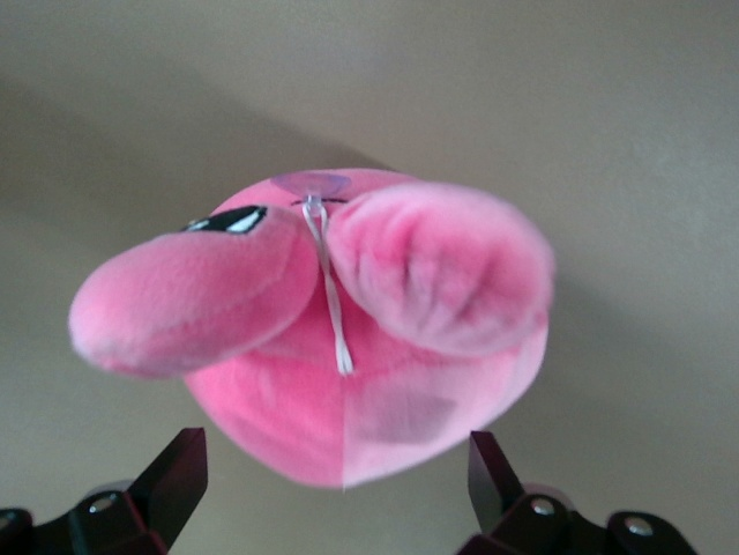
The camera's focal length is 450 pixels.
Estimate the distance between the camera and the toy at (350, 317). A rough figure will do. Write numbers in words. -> five inches
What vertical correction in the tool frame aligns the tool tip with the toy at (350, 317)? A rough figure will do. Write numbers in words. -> up: two inches
